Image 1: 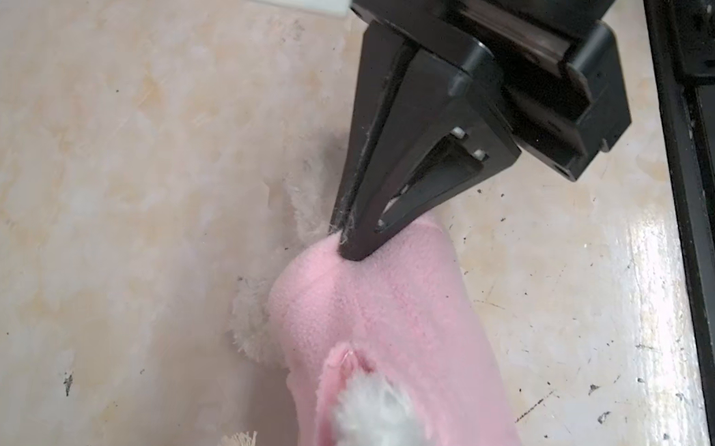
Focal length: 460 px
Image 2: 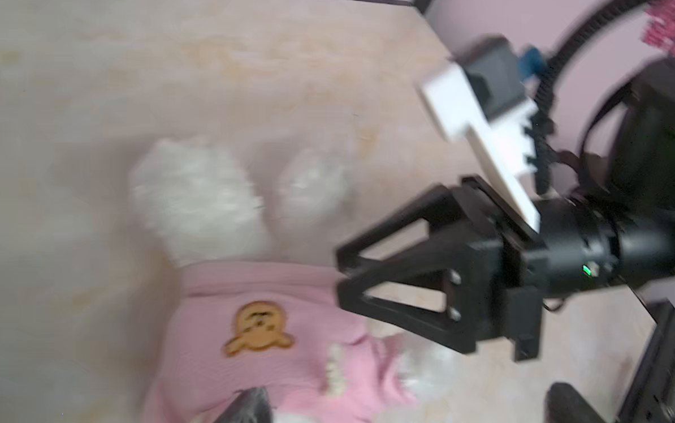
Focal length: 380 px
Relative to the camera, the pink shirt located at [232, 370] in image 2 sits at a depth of 0.23 m.
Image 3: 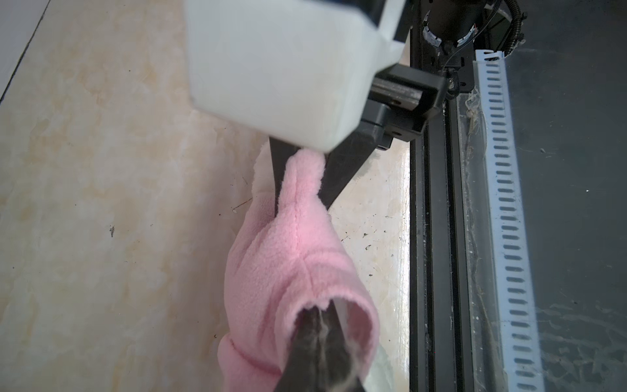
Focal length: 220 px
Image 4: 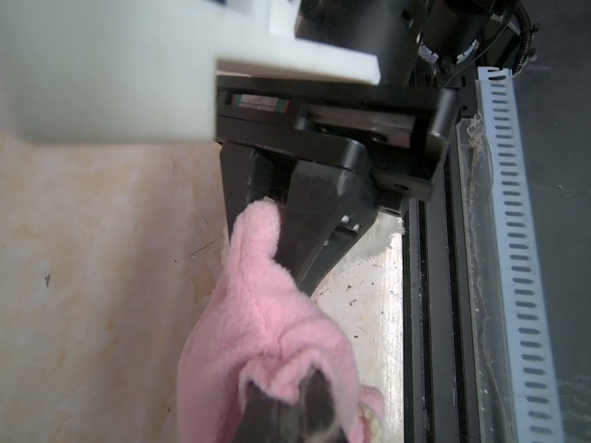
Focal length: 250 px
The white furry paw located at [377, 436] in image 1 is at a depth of 0.08 m.
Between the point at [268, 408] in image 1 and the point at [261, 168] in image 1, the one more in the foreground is the point at [268, 408] in image 1.
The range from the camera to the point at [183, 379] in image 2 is 0.24 m.
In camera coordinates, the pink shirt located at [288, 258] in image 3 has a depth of 0.10 m.
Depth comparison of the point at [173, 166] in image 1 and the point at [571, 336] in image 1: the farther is the point at [173, 166] in image 1.
